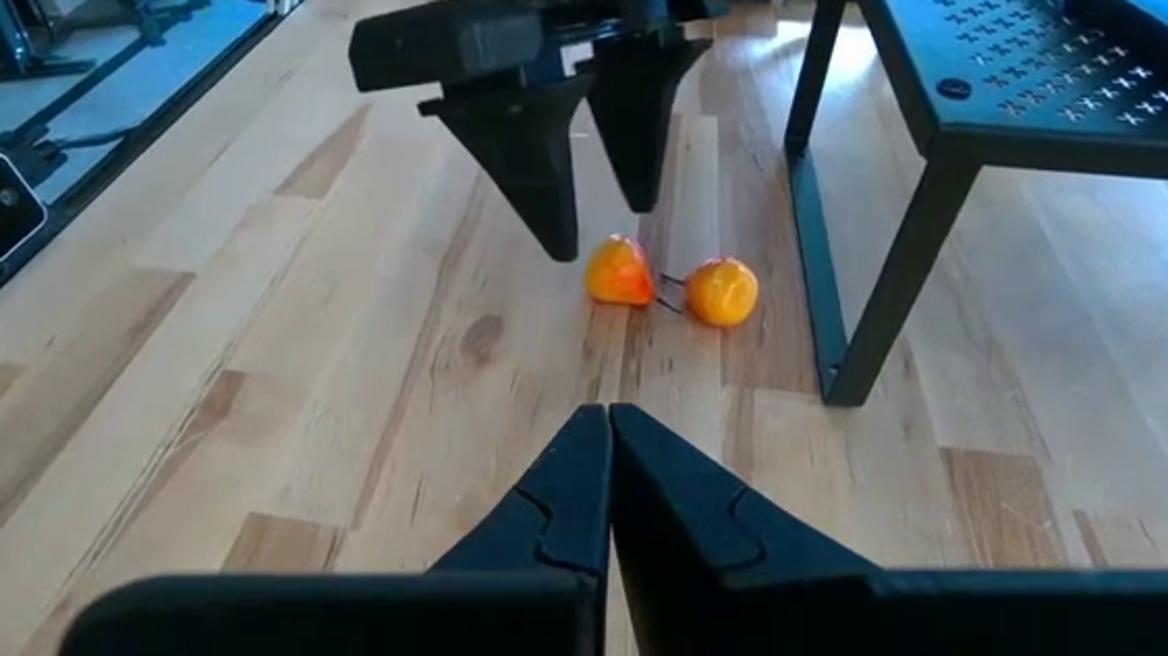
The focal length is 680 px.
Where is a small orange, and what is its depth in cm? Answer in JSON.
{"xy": [720, 283], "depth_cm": 30.5}
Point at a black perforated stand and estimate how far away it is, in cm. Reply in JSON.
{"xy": [1025, 94], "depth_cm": 20.1}
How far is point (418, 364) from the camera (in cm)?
30.2
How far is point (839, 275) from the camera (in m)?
0.34
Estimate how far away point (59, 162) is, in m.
0.38
